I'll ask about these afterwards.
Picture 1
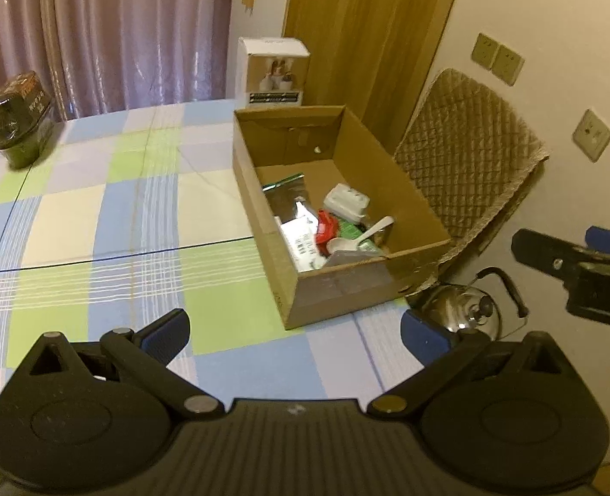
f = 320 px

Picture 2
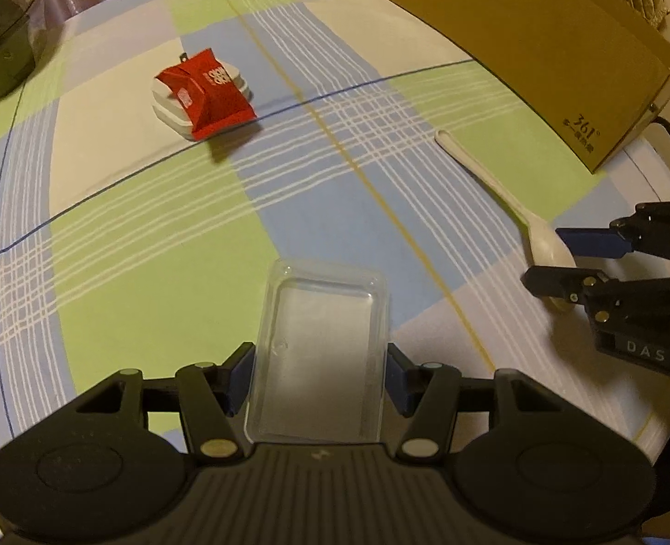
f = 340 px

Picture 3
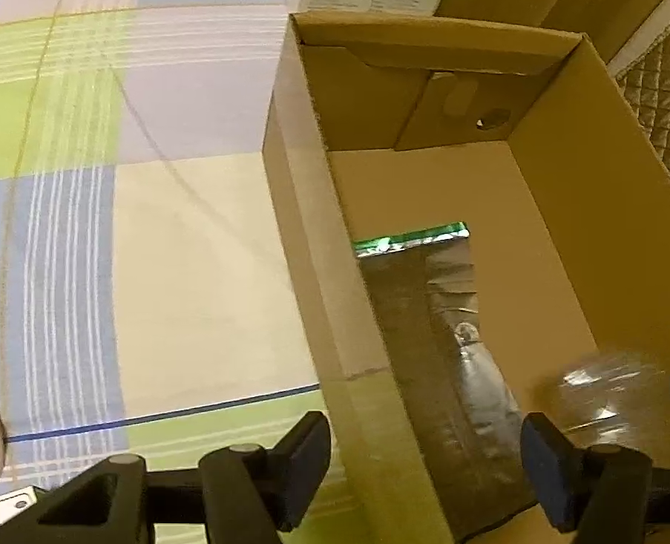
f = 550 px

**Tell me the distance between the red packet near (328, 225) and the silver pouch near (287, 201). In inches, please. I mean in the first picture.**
3.6

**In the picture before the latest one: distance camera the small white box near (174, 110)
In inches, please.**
8.0

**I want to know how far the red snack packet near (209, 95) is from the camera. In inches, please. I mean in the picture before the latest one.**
7.2

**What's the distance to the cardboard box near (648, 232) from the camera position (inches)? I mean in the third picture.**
12.4

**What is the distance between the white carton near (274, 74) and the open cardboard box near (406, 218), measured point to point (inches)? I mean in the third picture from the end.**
15.7

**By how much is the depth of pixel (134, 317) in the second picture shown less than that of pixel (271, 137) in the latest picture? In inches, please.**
7.0

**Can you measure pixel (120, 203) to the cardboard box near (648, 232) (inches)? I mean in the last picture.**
13.6

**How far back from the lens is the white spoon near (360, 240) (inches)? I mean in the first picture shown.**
17.7

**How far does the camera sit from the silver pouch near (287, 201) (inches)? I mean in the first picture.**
19.2

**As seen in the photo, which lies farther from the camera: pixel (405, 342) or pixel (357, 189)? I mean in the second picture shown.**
pixel (357, 189)

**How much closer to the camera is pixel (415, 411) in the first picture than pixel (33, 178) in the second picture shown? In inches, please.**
5.5

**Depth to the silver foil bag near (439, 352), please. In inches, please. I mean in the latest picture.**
11.5

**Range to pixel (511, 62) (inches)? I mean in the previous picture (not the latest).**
9.7

